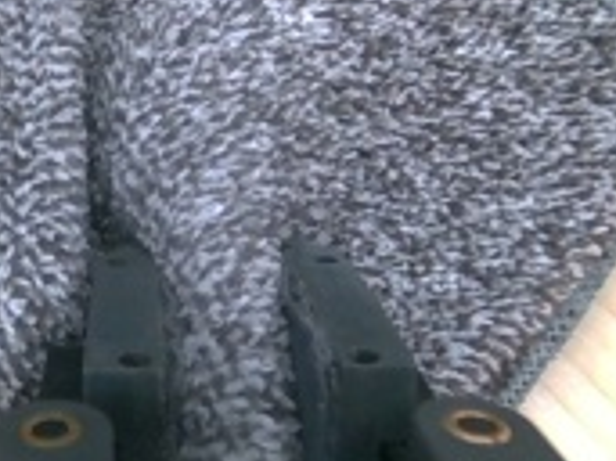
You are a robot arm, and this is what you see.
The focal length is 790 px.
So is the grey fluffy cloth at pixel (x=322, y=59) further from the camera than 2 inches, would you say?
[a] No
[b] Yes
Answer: b
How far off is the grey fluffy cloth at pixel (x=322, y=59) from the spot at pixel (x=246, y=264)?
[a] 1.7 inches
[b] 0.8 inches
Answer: a
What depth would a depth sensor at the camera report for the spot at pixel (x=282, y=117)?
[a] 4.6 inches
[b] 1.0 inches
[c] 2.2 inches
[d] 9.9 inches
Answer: a
